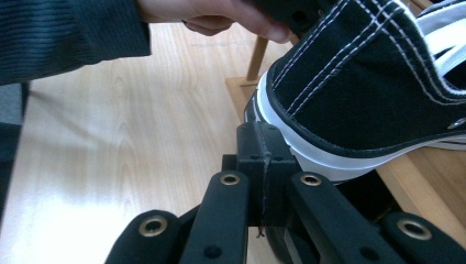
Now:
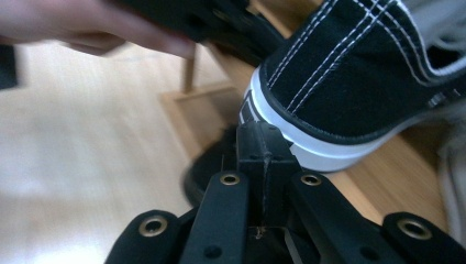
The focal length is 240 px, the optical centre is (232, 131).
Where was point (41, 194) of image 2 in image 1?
[130, 145]
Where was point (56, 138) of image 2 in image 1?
[143, 104]
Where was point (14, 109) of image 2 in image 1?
[115, 77]
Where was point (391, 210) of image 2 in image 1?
[438, 187]
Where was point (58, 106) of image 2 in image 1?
[146, 78]
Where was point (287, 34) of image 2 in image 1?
hidden
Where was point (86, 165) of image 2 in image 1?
[164, 129]
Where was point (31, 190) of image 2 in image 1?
[124, 141]
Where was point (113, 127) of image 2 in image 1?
[187, 101]
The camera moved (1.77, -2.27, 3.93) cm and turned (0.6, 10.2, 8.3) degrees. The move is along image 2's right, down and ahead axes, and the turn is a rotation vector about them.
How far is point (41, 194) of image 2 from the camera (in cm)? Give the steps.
Same point in image 1: (130, 145)
Lens distortion: small
Without the rotation = (130, 145) rotated by (-0.6, -10.2, -8.3) degrees = (79, 168)
Disparity in x = 79 - 41 = 38 px
Pixels from centre = 79 - 232 = -153 px
Depth = (focal length * move right - pixels from centre * move ahead) / disparity = (240 * 1.77 - (-153) * 3.93) / 38 = (424.8 - (-601.29)) / 38 = 1026.09 / 38 = 27.0 cm
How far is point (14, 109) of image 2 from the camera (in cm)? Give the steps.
Same point in image 1: (115, 77)
Lens distortion: small
Without the rotation = (115, 77) rotated by (-0.6, -10.2, -8.3) degrees = (49, 96)
Disparity in x = 49 - 14 = 35 px
Pixels from centre = 49 - 232 = -183 px
Depth = (focal length * move right - pixels from centre * move ahead) / disparity = (240 * 1.77 - (-183) * 3.93) / 35 = (424.8 - (-719.19)) / 35 = 1143.99 / 35 = 32.7 cm
